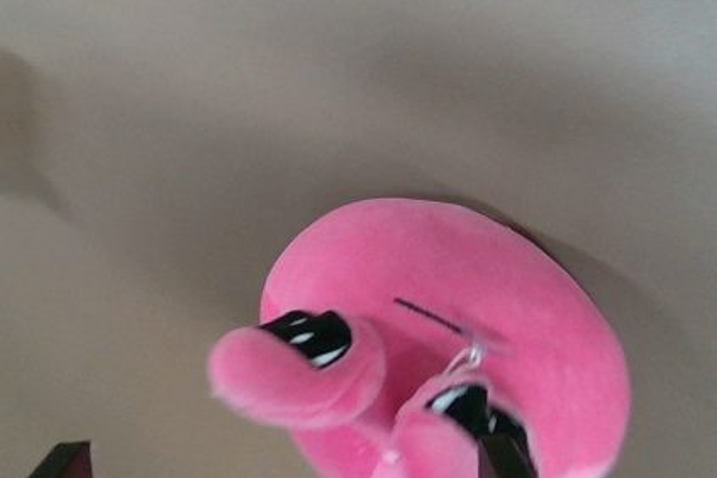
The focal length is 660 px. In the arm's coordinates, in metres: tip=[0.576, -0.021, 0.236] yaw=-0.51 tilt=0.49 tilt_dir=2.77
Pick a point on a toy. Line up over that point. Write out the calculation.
Toy: at (421, 331)
Where the gripper would land: (423, 320)
Offset right in the image ≈ 0.000 m
Offset up in the image ≈ -0.004 m
Image right, in the arm's axes = (cos(yaw), sin(yaw)) = (cos(-0.51), sin(-0.51)) = (0.873, -0.488)
Image up, in the arm's axes = (-sin(yaw), cos(yaw)) = (0.488, 0.873)
Move = offset right × image right + offset up × image up = 0.000 × (0.873, -0.488) + (-0.004) × (0.488, 0.873) = (-0.002, -0.003) m
Target = tip + move = (0.576, -0.021) + (-0.002, -0.003) = (0.574, -0.024) m
Length of the move = √((-0.002)² + (-0.003)²) = 0.004 m
Lined up before moving (within 0.02 m)? 0.004 < 0.02, so yes
